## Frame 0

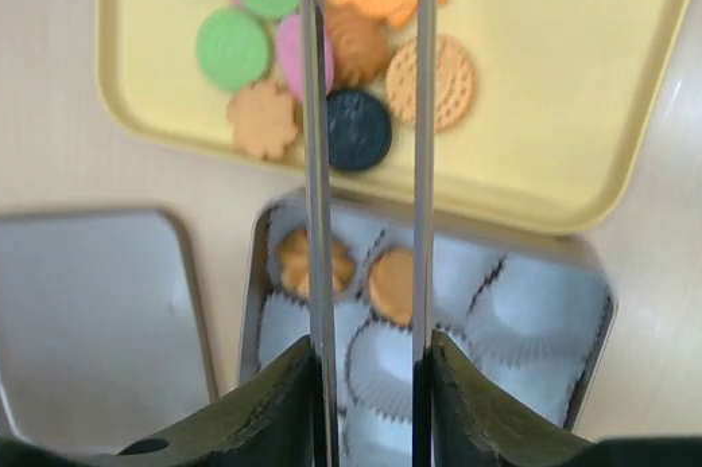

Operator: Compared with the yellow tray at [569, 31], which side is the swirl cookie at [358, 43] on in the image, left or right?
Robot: left
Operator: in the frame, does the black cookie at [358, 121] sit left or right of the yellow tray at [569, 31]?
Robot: left
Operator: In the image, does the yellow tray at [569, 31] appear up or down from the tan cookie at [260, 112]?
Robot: up
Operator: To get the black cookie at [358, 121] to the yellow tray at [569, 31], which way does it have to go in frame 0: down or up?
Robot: up
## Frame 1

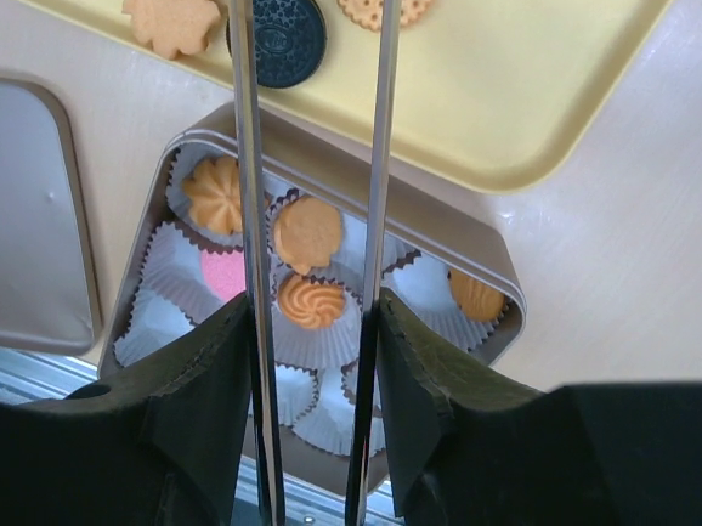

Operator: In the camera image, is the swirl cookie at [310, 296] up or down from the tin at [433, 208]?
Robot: down
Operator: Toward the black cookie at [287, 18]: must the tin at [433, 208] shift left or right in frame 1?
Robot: left
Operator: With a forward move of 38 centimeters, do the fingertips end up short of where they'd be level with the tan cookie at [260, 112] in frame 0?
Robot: No
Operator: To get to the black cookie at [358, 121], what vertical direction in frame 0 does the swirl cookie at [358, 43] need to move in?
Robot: down
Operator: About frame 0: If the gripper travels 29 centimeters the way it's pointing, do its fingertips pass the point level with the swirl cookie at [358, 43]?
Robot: Yes
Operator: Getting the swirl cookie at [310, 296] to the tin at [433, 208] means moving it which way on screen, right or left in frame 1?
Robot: right
